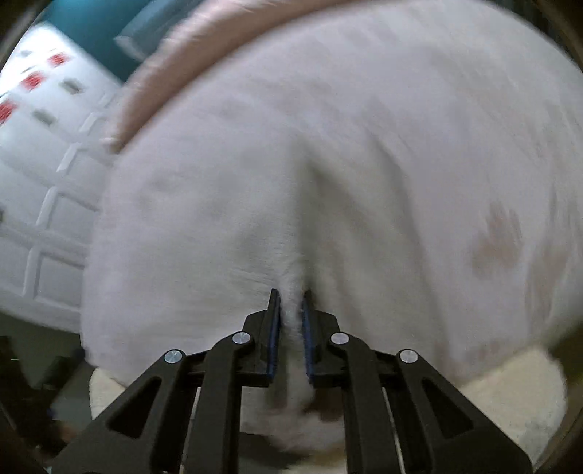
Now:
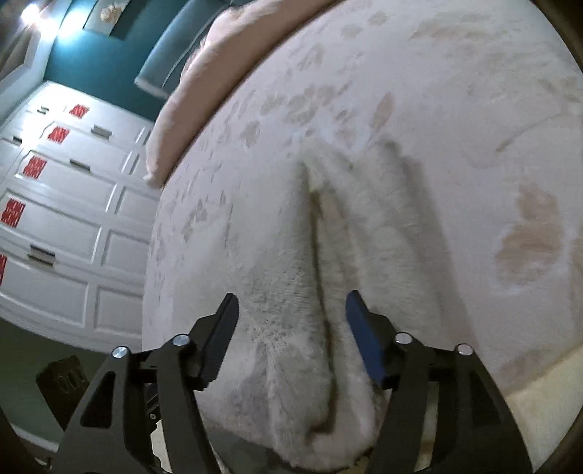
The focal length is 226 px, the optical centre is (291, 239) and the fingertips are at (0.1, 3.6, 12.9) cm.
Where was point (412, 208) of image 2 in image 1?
[397, 206]
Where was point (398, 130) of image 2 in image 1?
[391, 137]
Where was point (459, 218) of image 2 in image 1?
[439, 222]
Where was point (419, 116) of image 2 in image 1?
[412, 129]
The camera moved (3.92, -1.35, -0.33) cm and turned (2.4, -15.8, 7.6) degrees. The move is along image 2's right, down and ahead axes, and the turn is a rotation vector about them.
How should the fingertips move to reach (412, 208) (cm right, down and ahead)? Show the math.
Match in image 1: (397, 206)
Lens distortion: noticeable, but triangulation still works here
Without the rotation = (397, 206) rotated by (-2.4, 15.8, -7.6) degrees = (479, 189)
Disparity in x = 479 − 412 = 67 px
Pixels from centre = 479 − 291 = 188 px
Depth = (focal length × move right − pixels from centre × move ahead) / disparity = (226 × 3.92 − 188 × (-0.33)) / 67 = (885.92 − (-62.04)) / 67 = 947.96 / 67 = 14.1 cm
Right of the camera ≈ 8.5 cm
Down from the camera ≈ -2.2 cm
Offset = (right, down, depth) − fingertips = (8.5, -2.2, 14.1) − (0.1, 3.6, 12.9) = (8.4, -5.8, 1.2) cm
Between the fingers? no
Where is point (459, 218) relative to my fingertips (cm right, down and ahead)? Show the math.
Match in image 1: (439, 222)
Lens distortion: noticeable, but triangulation still works here
Without the rotation = (439, 222) rotated by (-2.4, 15.8, -7.6) degrees = (545, 199)
Disparity in x = 545 − 459 = 86 px
Pixels from centre = 545 − 291 = 254 px
Depth = (focal length × move right − pixels from centre × move ahead) / disparity = (226 × 3.92 − 254 × (-0.33)) / 86 = (885.92 − (-83.82)) / 86 = 969.74 / 86 = 11.3 cm
Right of the camera ≈ 10.6 cm
Down from the camera ≈ -1.3 cm
Offset = (right, down, depth) − fingertips = (10.6, -1.3, 11.3) − (0.1, 3.6, 12.9) = (10.5, -4.9, -1.6) cm
Between the fingers? no
